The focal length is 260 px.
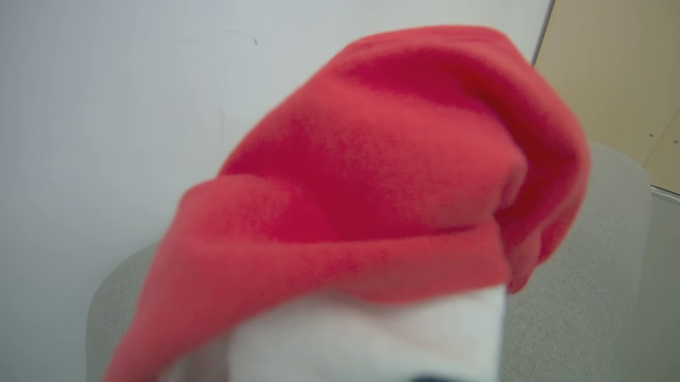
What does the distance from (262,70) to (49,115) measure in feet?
0.87

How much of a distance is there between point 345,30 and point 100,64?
345 mm

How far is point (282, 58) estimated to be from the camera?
408 millimetres

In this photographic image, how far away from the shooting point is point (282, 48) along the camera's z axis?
40.0 cm

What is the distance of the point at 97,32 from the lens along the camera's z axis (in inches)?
10.87

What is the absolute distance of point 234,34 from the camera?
13.91 inches

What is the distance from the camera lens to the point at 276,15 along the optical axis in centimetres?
36.8

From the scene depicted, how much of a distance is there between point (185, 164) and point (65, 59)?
0.18m

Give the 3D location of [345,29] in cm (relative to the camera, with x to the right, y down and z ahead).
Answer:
(0.9, -26.8, 43.8)

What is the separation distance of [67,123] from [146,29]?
0.489 ft

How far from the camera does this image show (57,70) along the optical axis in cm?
27.3

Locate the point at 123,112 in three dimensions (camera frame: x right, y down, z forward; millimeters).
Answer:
(-279, -100, 332)

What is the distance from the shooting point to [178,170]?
1.313 feet

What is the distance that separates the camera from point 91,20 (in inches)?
10.52

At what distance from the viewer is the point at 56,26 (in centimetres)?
25.3

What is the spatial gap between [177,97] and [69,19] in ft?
0.43

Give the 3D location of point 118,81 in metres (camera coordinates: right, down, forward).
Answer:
(-0.271, -0.133, 0.312)
